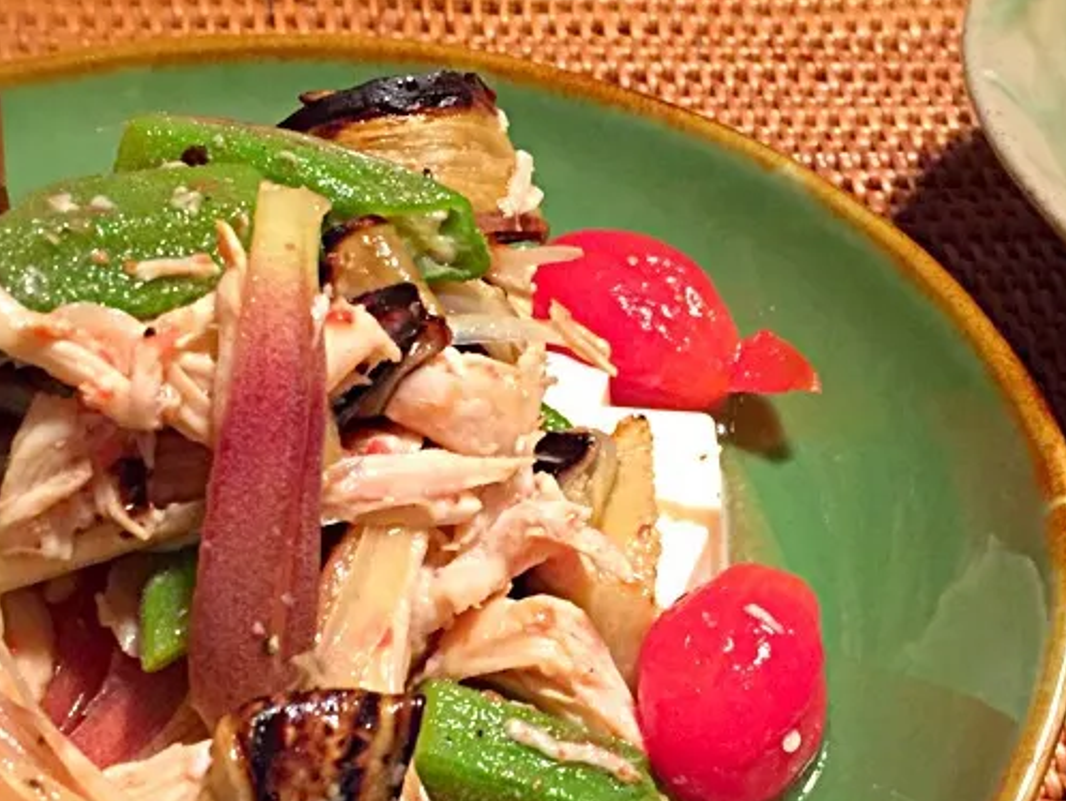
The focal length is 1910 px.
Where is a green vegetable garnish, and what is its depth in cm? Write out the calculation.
Position in the image: (328, 178)
Endpoints: (135, 118), (486, 247)
Size in the image = √((486 − 135)² + (247 − 118)²) = 374 px
Real size ≈ 4.7 cm
Distance from the camera = focal length × real size ÷ size in the image = 1910 × 4.7 ÷ 374 = 24.0 cm
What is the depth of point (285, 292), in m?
0.21
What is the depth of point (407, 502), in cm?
22.9
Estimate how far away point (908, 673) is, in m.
0.25
